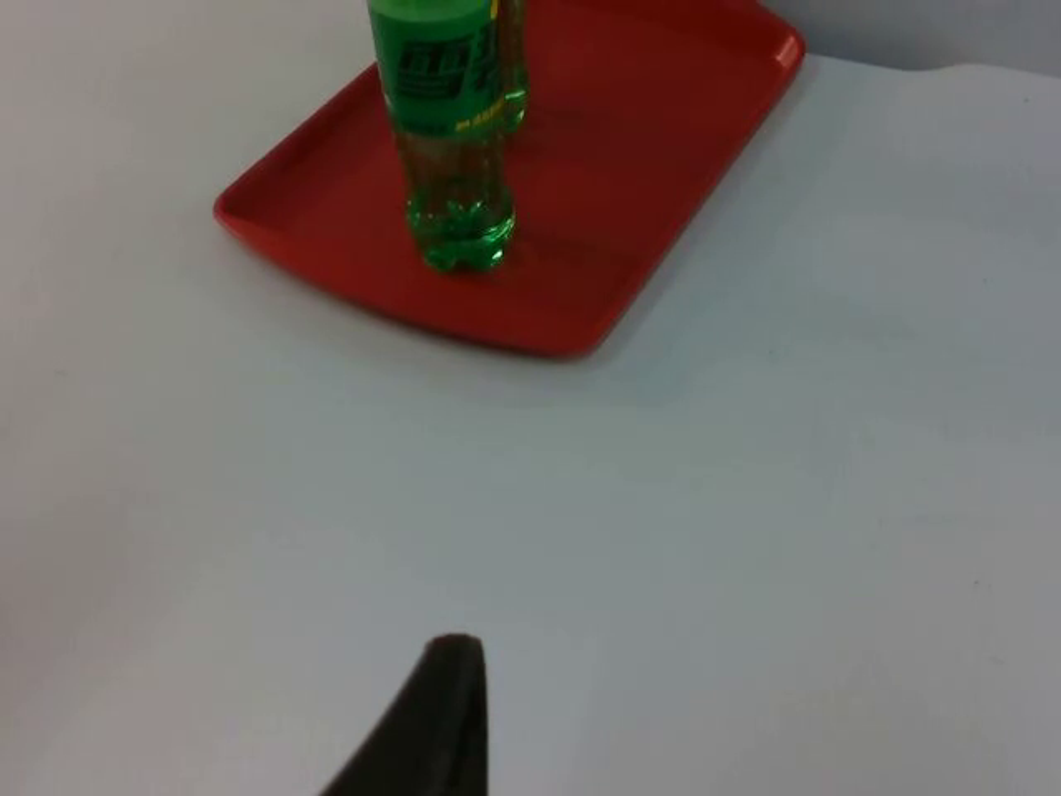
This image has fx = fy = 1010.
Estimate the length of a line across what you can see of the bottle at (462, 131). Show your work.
True size ≈ 5.5 cm
Edges: (395, 137), (502, 129)
Apparent size = sqrt((502 - 395)^2 + (137 - 129)^2) = 107 px
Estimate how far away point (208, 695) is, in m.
0.417
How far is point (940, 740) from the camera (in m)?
0.393
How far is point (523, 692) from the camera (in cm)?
41.2
